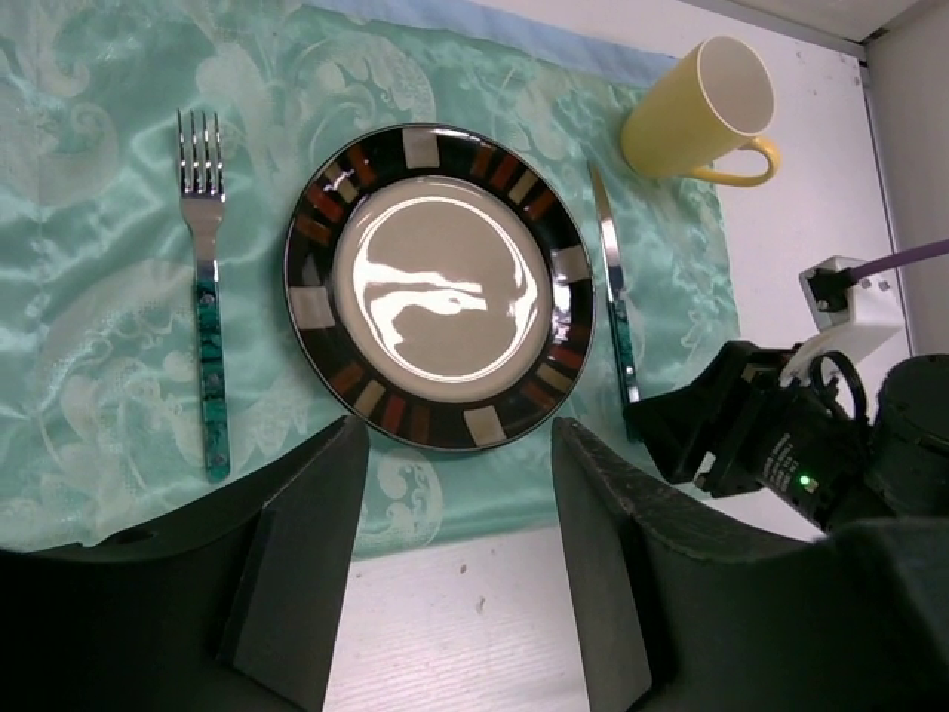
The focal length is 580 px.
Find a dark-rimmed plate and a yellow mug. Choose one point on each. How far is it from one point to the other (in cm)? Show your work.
Dark-rimmed plate: at (439, 285), depth ≈ 39.4 cm
Yellow mug: at (700, 111), depth ≈ 41.5 cm
Offset in the image plane ≈ 22.6 cm
Depth offset = 41.5 − 39.4 = 2.1 cm
Total distance = √(offset in the image plane² + depth offset²) = √(22.6² + 2.1²) = 22.7 cm
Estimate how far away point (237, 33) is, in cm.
36.4
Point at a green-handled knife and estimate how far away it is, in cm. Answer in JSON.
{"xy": [613, 297], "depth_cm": 46.0}
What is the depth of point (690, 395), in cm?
36.7
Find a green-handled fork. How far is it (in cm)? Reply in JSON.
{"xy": [208, 312], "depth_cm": 32.9}
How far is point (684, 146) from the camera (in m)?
0.45
